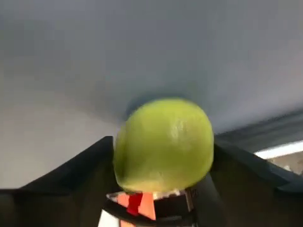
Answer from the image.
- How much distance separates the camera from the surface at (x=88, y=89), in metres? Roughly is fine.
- 0.10m
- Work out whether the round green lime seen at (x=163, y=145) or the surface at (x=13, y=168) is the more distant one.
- the surface at (x=13, y=168)
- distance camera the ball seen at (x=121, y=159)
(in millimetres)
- 93mm
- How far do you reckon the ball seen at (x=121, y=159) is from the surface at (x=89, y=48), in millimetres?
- 49mm
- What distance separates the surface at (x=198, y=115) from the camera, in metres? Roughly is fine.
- 0.09m
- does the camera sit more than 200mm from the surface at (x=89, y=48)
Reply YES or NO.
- NO
